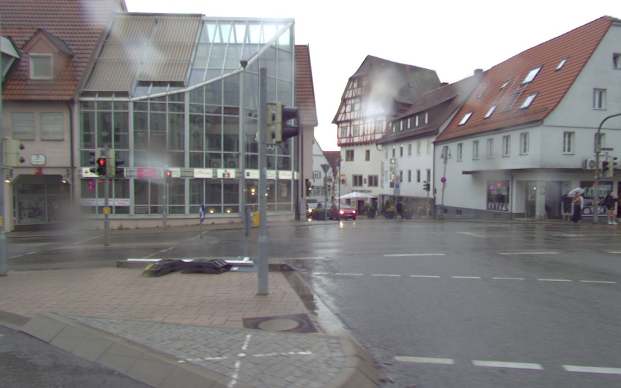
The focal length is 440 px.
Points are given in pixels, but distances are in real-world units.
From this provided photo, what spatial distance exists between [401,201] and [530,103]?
14.5 m

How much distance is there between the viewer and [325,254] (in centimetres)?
1113

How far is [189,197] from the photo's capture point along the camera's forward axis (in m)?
22.6

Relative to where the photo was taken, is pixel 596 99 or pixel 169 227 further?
pixel 596 99

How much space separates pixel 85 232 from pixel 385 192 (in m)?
33.1

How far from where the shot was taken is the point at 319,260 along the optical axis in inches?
398

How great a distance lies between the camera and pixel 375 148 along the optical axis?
196 ft

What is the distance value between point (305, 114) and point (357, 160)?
3361 centimetres

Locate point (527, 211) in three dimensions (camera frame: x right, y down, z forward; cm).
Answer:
(1375, 110, 2730)

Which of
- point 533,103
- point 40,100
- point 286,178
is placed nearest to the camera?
point 40,100

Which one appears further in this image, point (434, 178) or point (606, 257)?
point (434, 178)

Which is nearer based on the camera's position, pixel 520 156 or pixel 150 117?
pixel 150 117

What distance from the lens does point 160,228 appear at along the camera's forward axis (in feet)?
73.7

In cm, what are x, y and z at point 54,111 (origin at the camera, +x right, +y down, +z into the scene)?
(-1235, -389, 2180)

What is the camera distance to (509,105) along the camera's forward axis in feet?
98.8

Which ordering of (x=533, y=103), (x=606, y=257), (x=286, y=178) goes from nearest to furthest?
(x=606, y=257)
(x=286, y=178)
(x=533, y=103)

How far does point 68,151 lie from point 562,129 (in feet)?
88.2

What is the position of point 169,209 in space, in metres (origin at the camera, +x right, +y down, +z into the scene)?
(-7.06, 0.74, 22.40)

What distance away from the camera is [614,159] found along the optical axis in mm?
22971

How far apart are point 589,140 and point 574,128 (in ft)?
4.25

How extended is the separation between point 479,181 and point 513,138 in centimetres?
456

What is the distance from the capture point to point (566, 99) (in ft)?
83.1

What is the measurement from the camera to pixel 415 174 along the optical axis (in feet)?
136
